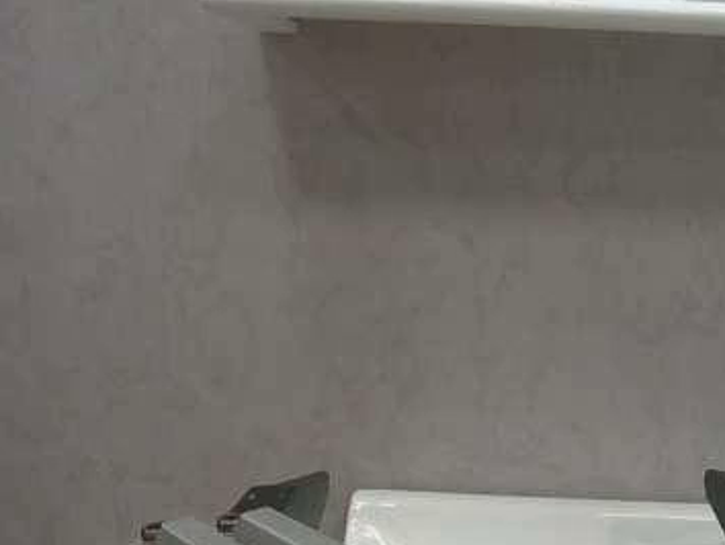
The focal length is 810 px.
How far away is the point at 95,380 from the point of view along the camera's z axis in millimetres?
695

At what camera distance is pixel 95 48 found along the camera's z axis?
64.5cm

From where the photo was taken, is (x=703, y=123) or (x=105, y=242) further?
(x=105, y=242)

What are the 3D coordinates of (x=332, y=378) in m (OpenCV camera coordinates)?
(-0.023, 0.086, 0.660)

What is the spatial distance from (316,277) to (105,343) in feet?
0.607

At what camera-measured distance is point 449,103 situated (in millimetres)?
605

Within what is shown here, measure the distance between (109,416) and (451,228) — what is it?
328 millimetres

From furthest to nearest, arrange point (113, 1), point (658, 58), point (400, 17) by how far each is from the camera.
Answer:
point (113, 1) → point (658, 58) → point (400, 17)

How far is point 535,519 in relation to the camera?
62.9 centimetres

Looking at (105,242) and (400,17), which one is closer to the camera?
(400,17)

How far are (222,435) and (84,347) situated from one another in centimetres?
13.2

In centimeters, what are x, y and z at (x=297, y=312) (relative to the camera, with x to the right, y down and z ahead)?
(-5.0, 3.2, 65.4)

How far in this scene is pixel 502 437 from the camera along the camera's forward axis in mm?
645

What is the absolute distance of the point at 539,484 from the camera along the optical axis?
0.646 m

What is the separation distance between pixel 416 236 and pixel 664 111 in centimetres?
21.0

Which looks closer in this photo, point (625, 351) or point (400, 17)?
point (400, 17)

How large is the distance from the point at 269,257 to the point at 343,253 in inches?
2.32

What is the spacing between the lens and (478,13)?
0.481m

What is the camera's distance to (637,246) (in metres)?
0.600

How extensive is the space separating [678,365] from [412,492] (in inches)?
9.51

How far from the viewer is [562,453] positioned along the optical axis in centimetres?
63.9

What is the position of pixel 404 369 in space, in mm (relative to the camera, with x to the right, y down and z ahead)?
(35, 79, 648)

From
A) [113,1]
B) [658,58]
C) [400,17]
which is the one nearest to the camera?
[400,17]
